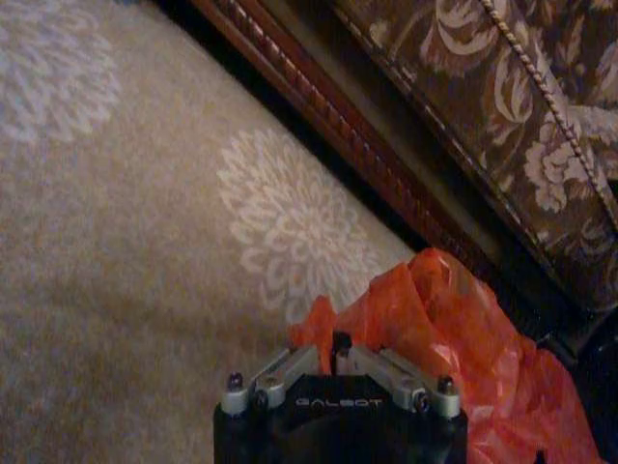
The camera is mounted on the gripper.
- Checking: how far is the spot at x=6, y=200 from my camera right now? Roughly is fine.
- About 31 cm
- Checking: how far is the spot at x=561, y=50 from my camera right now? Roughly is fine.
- About 122 cm
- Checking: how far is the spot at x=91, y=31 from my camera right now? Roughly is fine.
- About 50 cm
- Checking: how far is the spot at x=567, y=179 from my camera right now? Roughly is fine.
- About 72 cm
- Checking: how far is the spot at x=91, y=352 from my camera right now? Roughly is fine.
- About 30 cm
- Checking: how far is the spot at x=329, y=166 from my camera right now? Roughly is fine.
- About 86 cm
